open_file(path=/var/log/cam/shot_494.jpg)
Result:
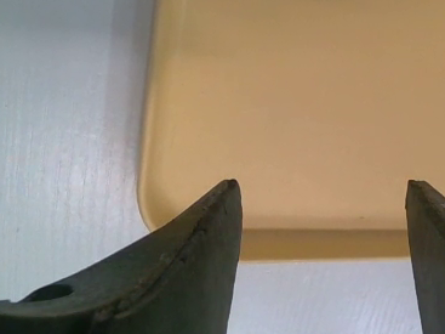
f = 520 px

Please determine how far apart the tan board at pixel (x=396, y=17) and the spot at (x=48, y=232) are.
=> 15.8 cm
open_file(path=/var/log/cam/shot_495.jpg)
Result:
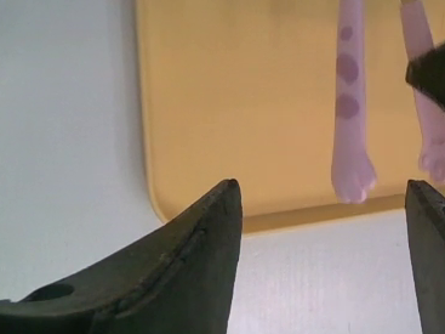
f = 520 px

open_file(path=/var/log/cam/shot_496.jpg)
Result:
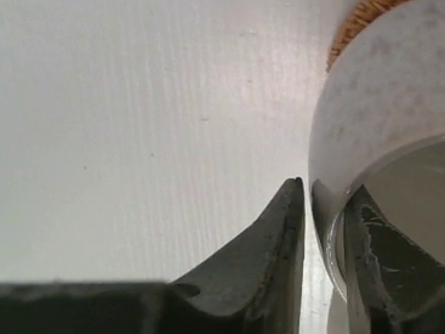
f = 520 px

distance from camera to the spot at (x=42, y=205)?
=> 29.7 cm
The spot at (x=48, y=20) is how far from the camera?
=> 22.4 cm
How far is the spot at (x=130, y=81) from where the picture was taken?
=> 23.2 cm
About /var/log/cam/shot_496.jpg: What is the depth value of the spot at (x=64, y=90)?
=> 24.5 cm
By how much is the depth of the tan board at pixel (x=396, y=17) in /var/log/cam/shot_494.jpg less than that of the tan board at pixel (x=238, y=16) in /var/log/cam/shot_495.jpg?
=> 10.1 cm
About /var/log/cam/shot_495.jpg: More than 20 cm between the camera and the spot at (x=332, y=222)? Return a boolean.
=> true
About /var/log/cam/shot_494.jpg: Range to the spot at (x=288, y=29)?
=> 19.3 cm
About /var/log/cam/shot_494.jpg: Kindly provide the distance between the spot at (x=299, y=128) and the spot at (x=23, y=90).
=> 10.0 cm
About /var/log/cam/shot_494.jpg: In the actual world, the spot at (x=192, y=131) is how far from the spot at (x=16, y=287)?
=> 9.2 cm
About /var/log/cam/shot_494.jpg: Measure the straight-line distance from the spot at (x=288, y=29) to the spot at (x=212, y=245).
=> 10.9 cm
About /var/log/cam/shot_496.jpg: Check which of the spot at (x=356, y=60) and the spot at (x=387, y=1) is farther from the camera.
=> the spot at (x=387, y=1)
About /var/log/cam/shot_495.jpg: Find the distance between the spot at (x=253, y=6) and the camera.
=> 30.0 cm
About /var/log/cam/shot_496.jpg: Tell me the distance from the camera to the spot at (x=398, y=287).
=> 7.3 cm
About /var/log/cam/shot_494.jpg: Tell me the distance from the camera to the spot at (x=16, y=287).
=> 22.6 cm
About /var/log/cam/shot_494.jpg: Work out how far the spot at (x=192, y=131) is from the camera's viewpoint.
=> 20.6 cm
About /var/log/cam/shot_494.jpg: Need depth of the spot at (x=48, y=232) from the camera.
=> 21.7 cm
